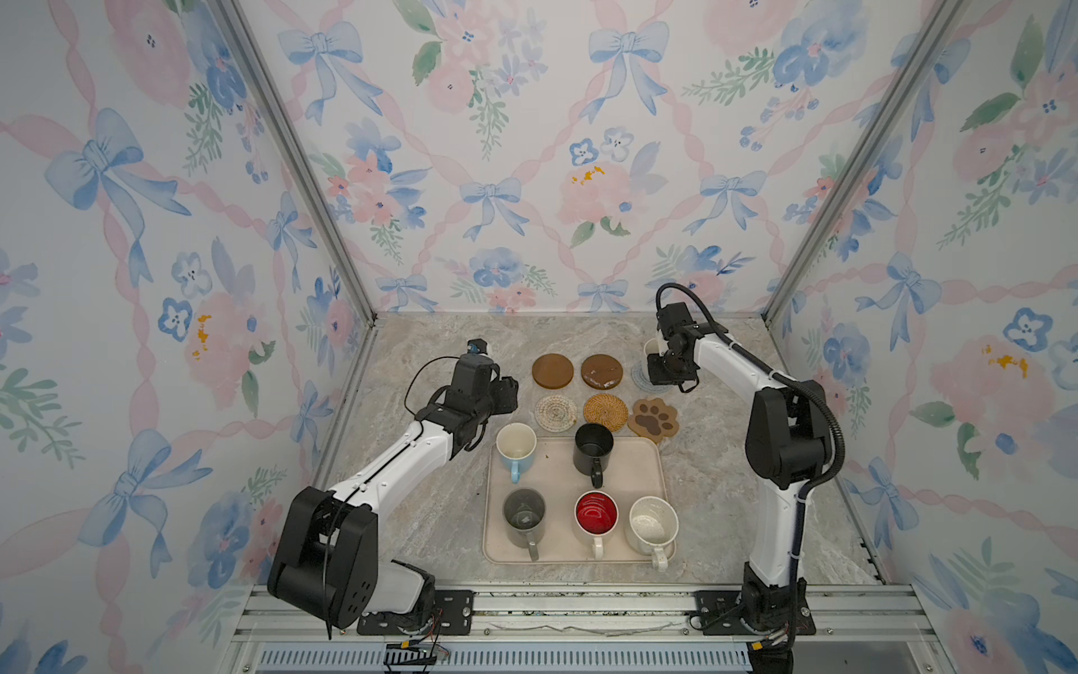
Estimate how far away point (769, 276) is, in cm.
116.2
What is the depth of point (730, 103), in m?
0.835
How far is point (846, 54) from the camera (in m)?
0.768
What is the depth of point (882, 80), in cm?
80.0
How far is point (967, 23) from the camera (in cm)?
69.0
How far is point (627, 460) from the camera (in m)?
0.942
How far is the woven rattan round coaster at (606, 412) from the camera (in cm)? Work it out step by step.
Real size: about 10.9 cm
Opposite edges: (584, 412), (628, 412)
Apparent size = 628 - 584 = 44 px
Focal length: about 420 px
Depth = focal length * real size / apparent size = 420 * 10.9 / 44 = 104.0 cm
